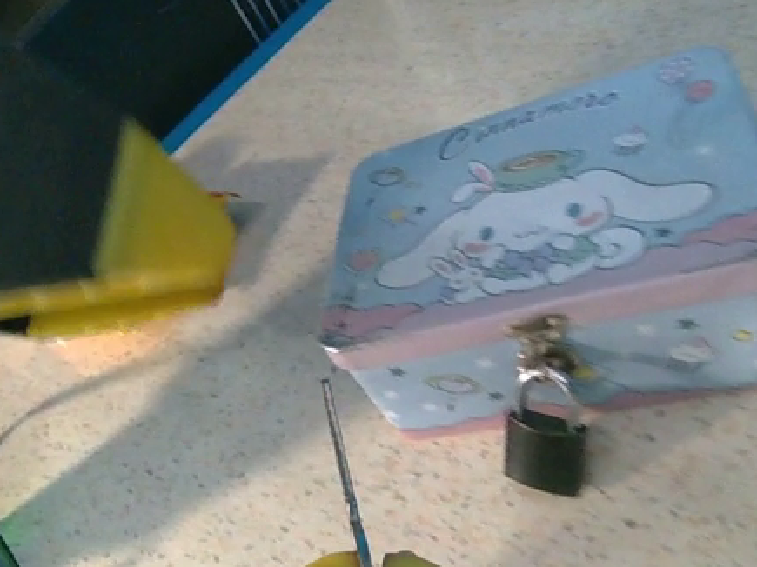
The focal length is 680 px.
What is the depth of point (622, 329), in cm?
24.2
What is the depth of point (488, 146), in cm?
30.7
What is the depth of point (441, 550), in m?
0.278
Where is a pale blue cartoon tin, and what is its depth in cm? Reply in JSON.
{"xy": [620, 204], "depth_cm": 24.9}
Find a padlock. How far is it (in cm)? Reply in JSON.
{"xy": [547, 446], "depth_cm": 25.9}
